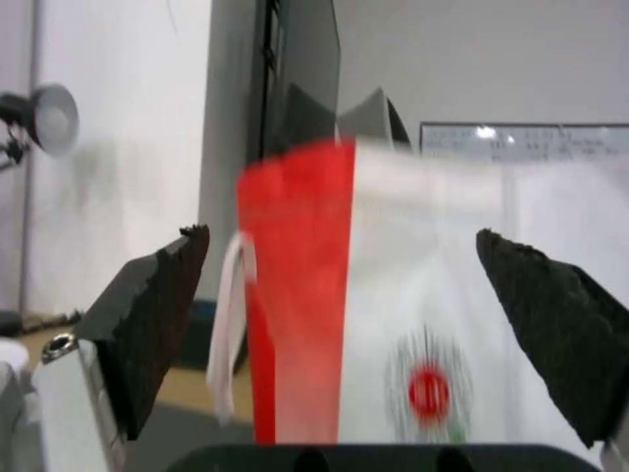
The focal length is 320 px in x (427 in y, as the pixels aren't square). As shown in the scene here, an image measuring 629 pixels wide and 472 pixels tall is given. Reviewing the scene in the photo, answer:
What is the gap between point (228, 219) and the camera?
0.973m

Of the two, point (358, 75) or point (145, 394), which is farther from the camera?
point (358, 75)

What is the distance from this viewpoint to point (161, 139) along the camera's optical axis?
83.7 cm

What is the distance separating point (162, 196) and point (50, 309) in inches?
16.79

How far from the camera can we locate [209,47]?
2.638 feet

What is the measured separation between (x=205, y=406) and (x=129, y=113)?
0.636 meters

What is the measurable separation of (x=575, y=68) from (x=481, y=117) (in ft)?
2.300

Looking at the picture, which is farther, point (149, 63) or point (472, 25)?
point (472, 25)

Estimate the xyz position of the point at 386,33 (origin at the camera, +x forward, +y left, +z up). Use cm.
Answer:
(264.1, -58.7, 126.3)

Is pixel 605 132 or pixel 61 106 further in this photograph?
pixel 605 132

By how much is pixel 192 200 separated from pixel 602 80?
2978 millimetres

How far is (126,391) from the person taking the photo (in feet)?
0.247

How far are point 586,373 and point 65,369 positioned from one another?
0.121 meters

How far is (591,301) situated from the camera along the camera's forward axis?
80 millimetres

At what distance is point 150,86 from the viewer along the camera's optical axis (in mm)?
835

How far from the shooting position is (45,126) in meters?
0.689

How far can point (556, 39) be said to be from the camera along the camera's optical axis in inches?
94.31

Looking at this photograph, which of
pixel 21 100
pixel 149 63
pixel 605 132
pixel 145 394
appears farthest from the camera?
pixel 605 132

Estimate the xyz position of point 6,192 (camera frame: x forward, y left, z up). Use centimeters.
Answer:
(87.7, 86.8, 8.8)

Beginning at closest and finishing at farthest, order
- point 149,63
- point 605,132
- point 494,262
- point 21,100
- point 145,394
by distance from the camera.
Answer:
1. point 145,394
2. point 494,262
3. point 21,100
4. point 149,63
5. point 605,132

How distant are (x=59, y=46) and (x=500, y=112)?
2.714 metres

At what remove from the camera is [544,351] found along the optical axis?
3.59 inches

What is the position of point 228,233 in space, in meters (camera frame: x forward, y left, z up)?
(0.981, 0.271, 0.002)
